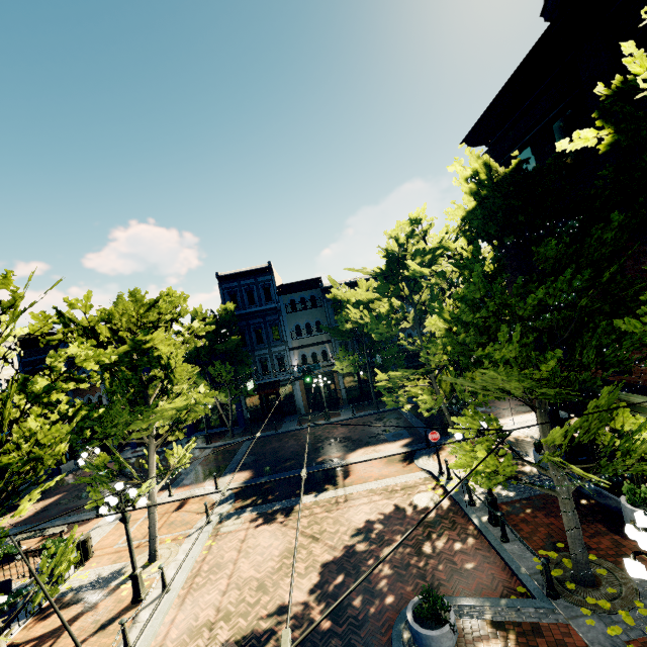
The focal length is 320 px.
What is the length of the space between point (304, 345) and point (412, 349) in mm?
16666

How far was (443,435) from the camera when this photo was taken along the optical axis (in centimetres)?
1872

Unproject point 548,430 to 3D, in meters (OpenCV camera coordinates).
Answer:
(5.36, 2.54, 7.70)

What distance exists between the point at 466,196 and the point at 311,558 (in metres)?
11.8

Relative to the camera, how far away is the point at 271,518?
44.8 feet

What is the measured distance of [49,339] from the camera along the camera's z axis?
1034 cm

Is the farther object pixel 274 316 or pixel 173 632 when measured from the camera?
pixel 274 316

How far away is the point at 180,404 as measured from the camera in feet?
36.1

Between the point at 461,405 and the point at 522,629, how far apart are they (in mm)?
6957

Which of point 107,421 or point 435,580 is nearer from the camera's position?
point 435,580

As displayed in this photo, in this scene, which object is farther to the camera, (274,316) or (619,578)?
(274,316)

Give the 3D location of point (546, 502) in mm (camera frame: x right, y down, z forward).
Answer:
(7531, 6063, 10930)

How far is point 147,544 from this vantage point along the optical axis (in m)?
13.4

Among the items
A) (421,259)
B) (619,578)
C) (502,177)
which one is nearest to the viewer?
(502,177)

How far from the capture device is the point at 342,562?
10.2m

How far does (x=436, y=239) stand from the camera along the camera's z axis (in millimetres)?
13203

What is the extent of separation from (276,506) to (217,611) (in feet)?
17.1

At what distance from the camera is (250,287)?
30.5m

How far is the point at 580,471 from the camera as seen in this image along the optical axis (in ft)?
19.6

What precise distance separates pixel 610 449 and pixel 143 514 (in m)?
19.0

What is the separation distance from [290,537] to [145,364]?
825cm

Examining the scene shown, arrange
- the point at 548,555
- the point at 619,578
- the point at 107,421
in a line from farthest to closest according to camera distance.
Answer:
the point at 107,421 > the point at 548,555 > the point at 619,578

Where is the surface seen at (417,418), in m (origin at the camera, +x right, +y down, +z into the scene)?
(6.56, 6.63, 22.69)
